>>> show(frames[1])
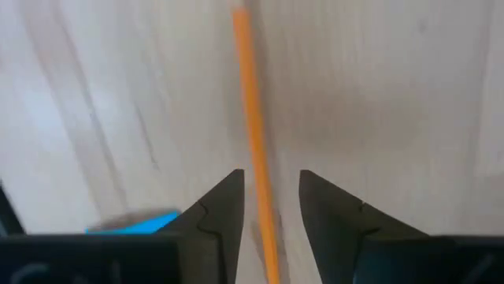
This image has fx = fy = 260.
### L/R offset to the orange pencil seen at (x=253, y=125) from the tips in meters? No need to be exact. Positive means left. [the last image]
0.01

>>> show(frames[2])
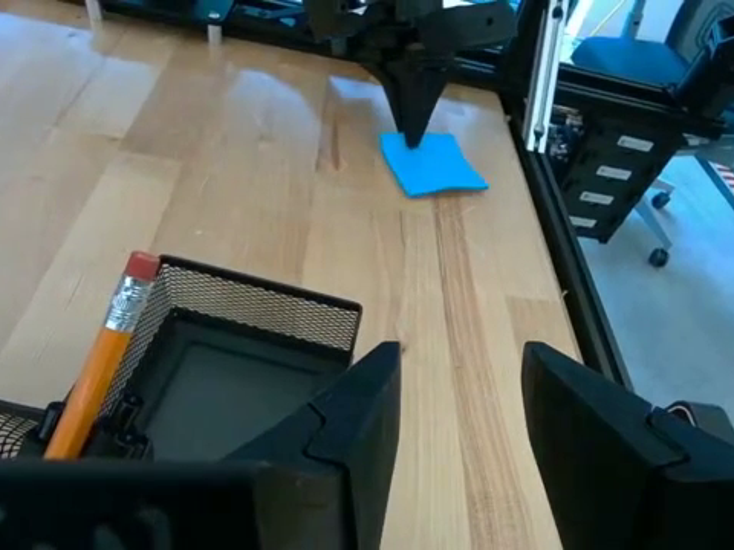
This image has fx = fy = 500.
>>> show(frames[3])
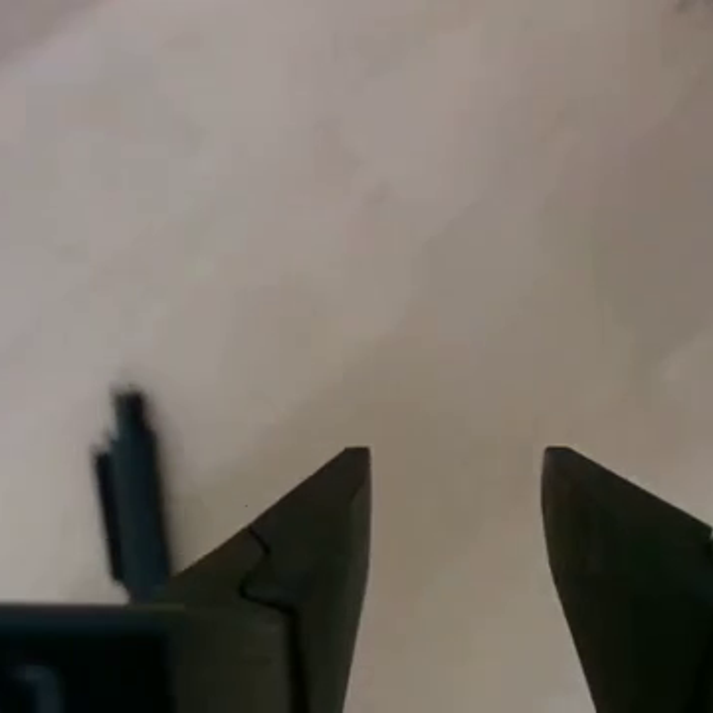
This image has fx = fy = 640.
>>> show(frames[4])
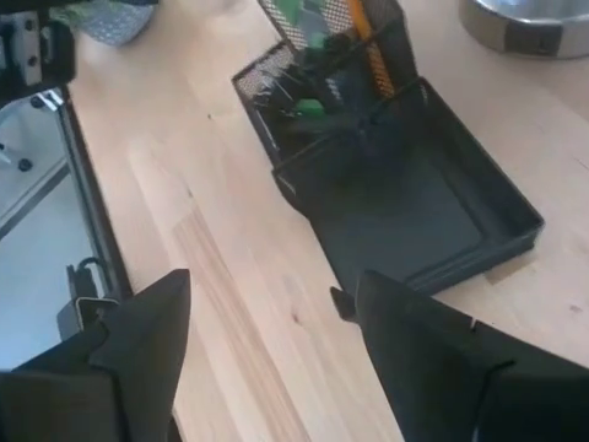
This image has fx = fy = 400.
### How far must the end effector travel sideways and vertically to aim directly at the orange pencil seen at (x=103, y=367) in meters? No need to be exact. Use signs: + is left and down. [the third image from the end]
0.09, 0.01

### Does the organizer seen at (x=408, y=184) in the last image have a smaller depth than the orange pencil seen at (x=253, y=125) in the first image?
No

